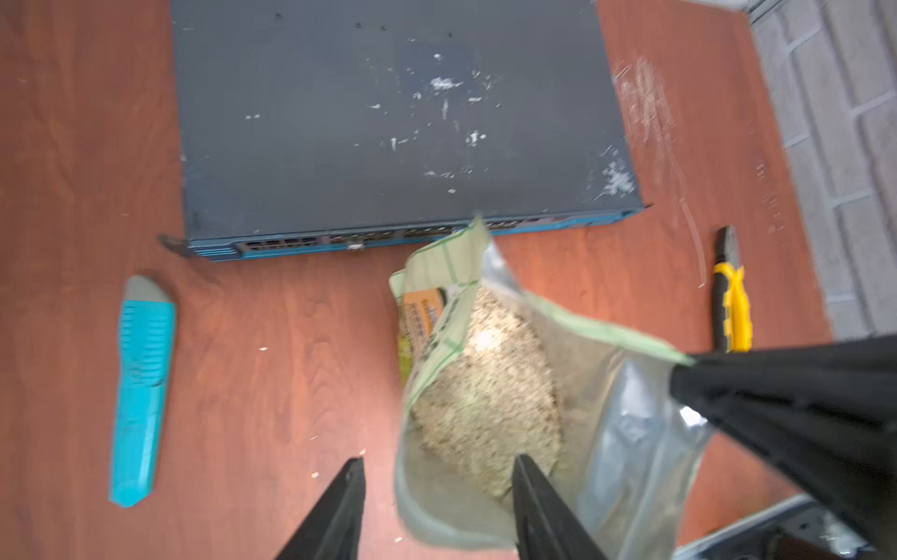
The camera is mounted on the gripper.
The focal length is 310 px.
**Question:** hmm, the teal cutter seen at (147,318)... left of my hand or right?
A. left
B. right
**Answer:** A

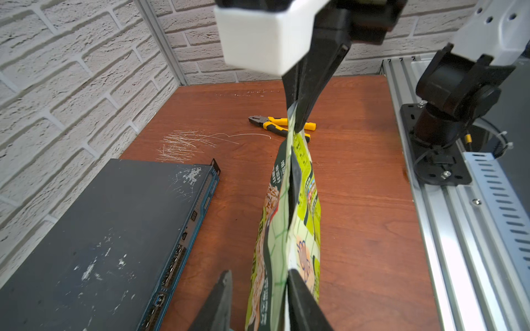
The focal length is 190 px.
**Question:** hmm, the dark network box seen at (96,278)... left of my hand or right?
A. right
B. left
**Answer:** B

